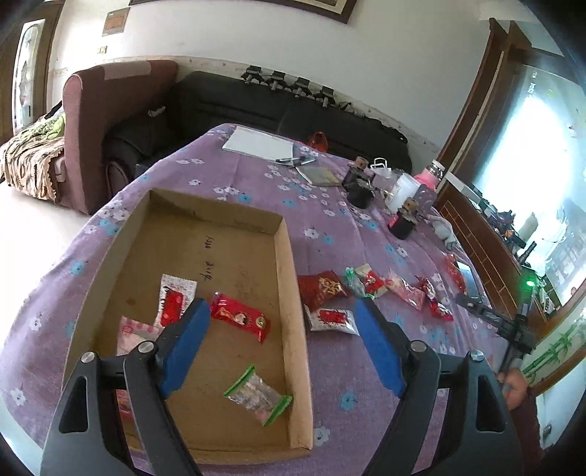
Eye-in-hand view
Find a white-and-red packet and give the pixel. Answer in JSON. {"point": [175, 298]}
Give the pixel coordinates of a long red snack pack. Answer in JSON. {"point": [240, 319]}
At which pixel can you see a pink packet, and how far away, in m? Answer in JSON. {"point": [134, 335], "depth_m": 0.16}
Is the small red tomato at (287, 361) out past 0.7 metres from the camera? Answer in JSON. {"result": null}
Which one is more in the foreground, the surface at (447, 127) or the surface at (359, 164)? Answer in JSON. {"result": "surface at (359, 164)"}
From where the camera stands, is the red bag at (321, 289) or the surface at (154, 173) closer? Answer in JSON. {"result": "red bag at (321, 289)"}
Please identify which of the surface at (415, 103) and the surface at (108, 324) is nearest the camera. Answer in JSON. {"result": "surface at (108, 324)"}
